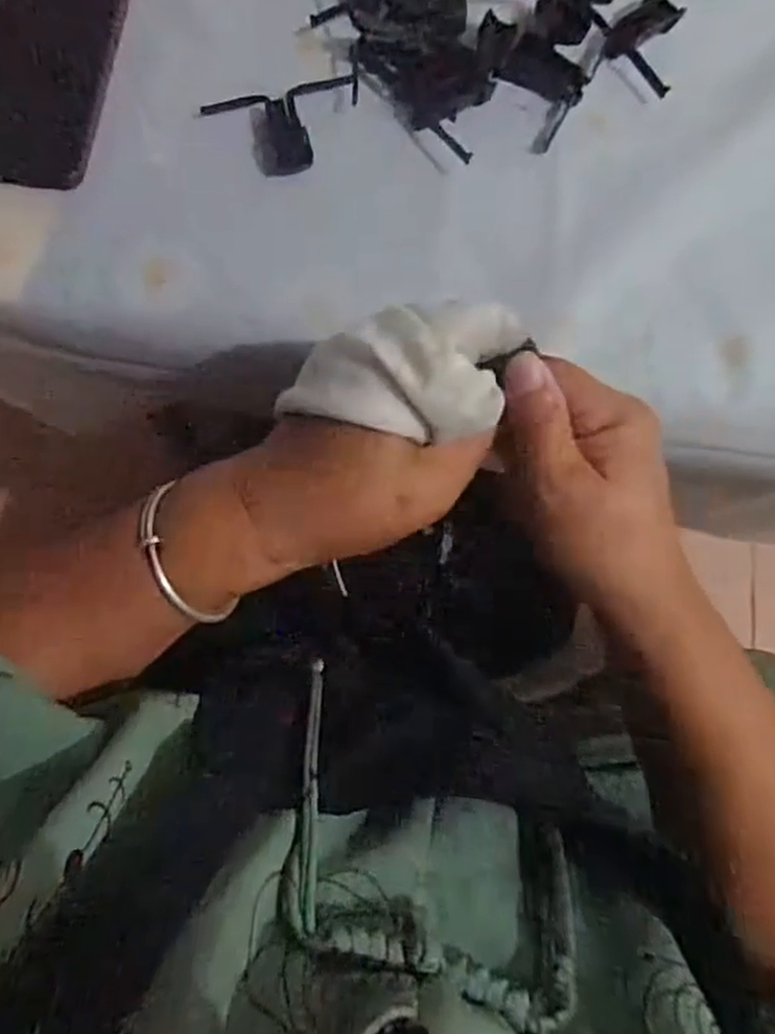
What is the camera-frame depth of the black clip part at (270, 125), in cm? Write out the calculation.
Opposite edges: (198, 115), (357, 83)
Real size across the line of sight: about 9.0 cm
Size in pixels = sqrt((357 - 198)^2 + (115 - 83)^2) = 162 px
Focal length: about 710 px
Distance from the camera = focal length * real size / size in pixels = 710 * 9.0 / 162 = 39.4 cm
